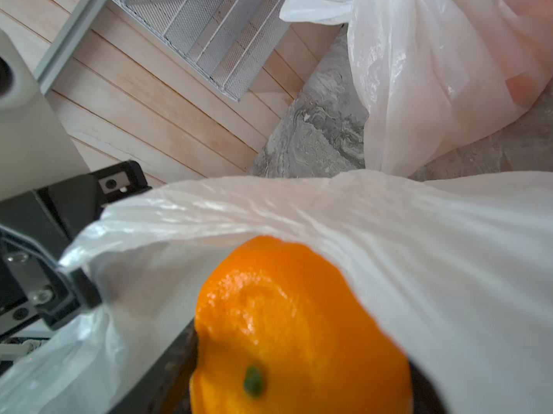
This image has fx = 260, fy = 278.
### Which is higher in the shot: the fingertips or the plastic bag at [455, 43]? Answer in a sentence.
In the shot, the plastic bag at [455, 43] appears higher than the fingertips.

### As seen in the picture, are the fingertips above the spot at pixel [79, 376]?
Yes.

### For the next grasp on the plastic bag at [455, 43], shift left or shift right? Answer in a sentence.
In the photo, the plastic bag at [455, 43] is found to the right of the gripper.

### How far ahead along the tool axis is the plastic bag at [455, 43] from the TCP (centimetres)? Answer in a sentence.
The remaining forward travel before the fingers are even with the plastic bag at [455, 43] is 19.3cm.

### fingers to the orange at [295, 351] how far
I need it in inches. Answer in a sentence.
The straight-line distance between the gripper tips and the orange at [295, 351] is 1.1in.

